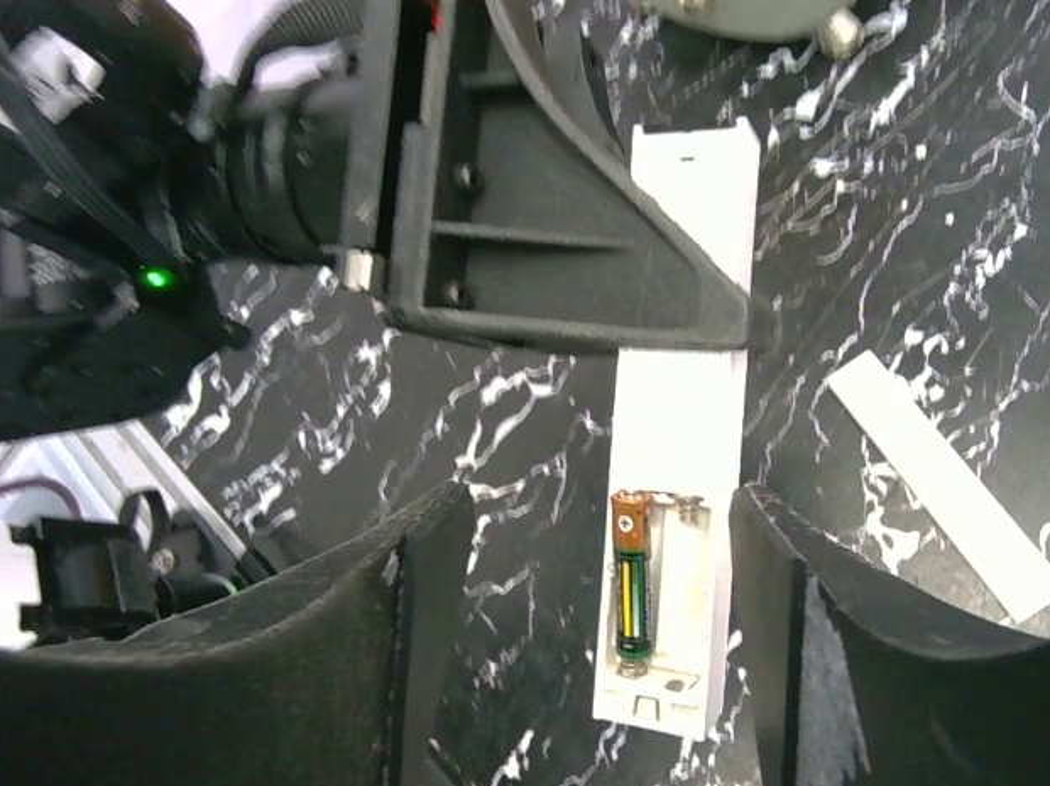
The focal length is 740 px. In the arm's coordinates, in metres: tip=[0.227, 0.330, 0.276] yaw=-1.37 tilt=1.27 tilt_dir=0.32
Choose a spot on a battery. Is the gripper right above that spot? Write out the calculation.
Battery: pixel (631, 506)
Where the gripper would land: (651, 532)
Gap right in the picture ≈ -0.003 m
Gap up in the picture ≈ 0.006 m
Picture right, in the arm's axes = (cos(yaw), sin(yaw)) = (cos(-1.37), sin(-1.37)) = (0.199, -0.980)
Picture up, in the arm's axes = (-sin(yaw), cos(yaw)) = (0.980, 0.199)
Move = gap right * picture right + gap up * picture up = -0.003 * (0.199, -0.980) + 0.006 * (0.980, 0.199) = (0.005, 0.004) m
New position = tip + move = (0.227, 0.330) + (0.005, 0.004) = (0.232, 0.334) m
Distance to move = sqrt(0.005^2 + 0.004^2) = 0.006 m
Lined up (within 0.02 m)? 0.006 < 0.02, so yes
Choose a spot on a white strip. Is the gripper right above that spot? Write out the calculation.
White strip: pixel (989, 540)
Where the gripper would land: (651, 532)
Gap right in the picture ≈ 0.095 m
Gap up in the picture ≈ 0.033 m
Picture right, in the arm's axes = (cos(yaw), sin(yaw)) = (cos(-1.37), sin(-1.37)) = (0.199, -0.980)
Picture up, in the arm's axes = (-sin(yaw), cos(yaw)) = (0.980, 0.199)
Move = gap right * picture right + gap up * picture up = 0.095 * (0.199, -0.980) + 0.033 * (0.980, 0.199) = (0.051, -0.087) m
New position = tip + move = (0.227, 0.330) + (0.051, -0.087) = (0.278, 0.243) m
Distance to move = sqrt(0.051^2 + (-0.087)^2) = 0.101 m
Lined up (within 0.02 m)? 0.101 >= 0.02, so no
